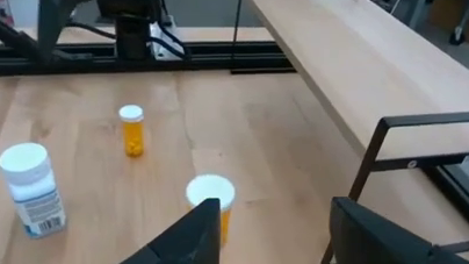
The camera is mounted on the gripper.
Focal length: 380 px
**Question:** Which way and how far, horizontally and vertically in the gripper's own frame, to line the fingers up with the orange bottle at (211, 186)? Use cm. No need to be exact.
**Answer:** 4 centimeters to the left, 10 centimeters down.

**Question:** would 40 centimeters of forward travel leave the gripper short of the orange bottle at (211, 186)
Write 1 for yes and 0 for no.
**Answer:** 0

